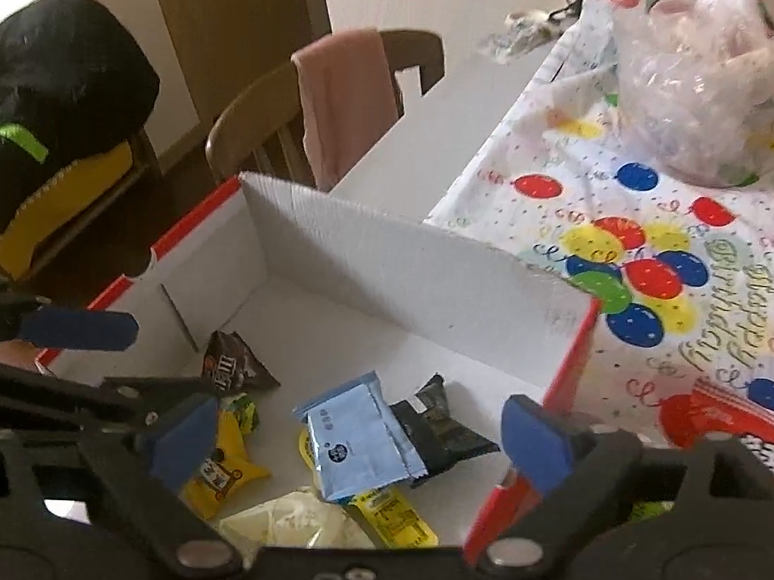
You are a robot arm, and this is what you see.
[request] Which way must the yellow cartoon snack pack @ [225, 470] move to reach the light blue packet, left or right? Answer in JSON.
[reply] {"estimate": "right"}
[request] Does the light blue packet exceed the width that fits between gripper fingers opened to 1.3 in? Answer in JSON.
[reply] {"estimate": true}
